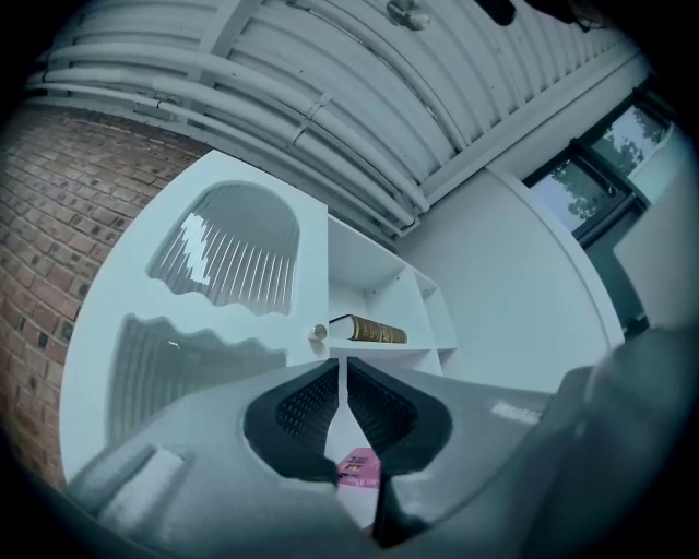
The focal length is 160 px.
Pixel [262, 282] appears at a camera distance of 21.0 cm.
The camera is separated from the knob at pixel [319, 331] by 21.1 cm.
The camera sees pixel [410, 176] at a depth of 130.0 cm.
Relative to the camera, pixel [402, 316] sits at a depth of 58.5 cm.
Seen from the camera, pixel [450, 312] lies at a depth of 99.5 cm.
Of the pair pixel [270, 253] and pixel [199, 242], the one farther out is pixel [270, 253].
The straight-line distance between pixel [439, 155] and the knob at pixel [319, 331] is 166.5 cm.
